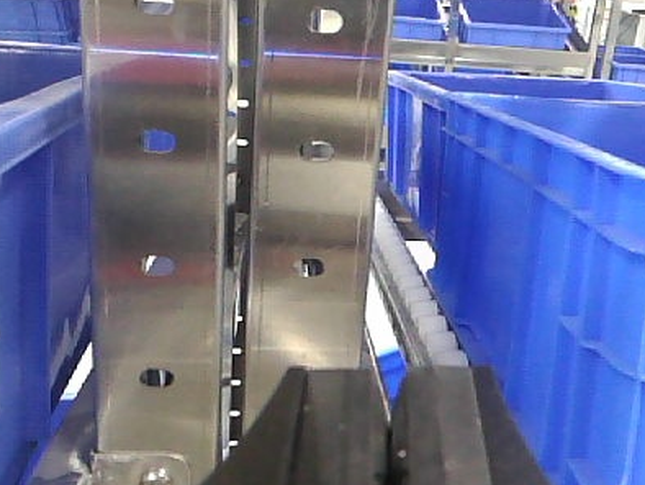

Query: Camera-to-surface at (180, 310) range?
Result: 29.8 centimeters
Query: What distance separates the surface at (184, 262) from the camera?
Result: 29.1 centimeters
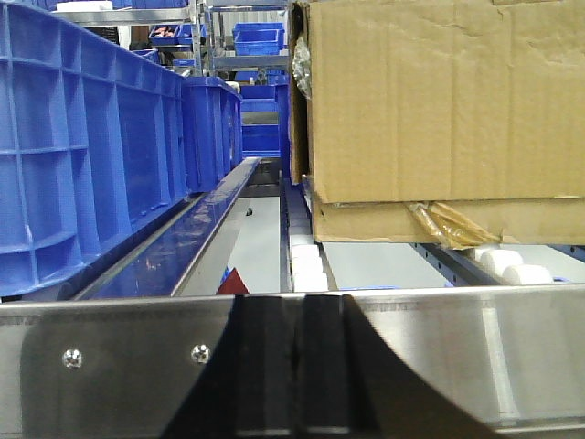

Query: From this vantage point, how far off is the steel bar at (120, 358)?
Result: 20.0 centimeters
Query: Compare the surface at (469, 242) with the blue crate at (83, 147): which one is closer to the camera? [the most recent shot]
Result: the blue crate at (83, 147)
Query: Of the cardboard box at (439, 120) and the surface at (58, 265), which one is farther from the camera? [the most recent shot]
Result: the cardboard box at (439, 120)
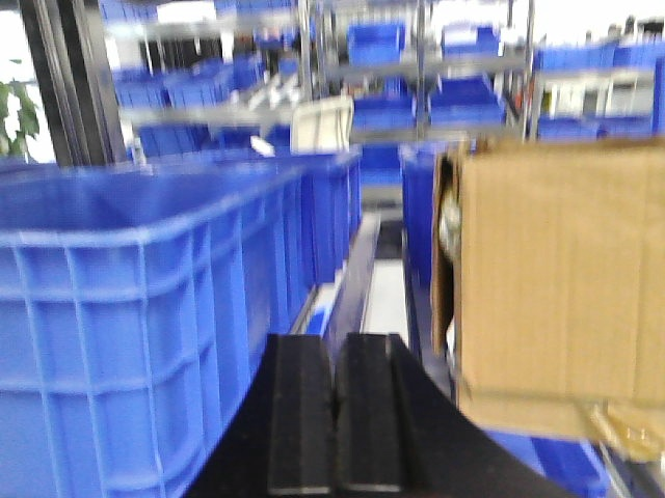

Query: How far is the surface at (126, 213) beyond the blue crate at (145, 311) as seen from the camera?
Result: 40.1 centimeters
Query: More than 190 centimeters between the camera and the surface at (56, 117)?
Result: no
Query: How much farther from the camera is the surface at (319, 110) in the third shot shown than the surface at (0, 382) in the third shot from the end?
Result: 178.1 centimeters
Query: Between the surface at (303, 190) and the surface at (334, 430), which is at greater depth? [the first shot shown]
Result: the surface at (303, 190)
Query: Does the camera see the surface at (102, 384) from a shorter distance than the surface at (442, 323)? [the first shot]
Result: yes
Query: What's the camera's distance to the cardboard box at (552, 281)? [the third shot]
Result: 32.8 centimeters
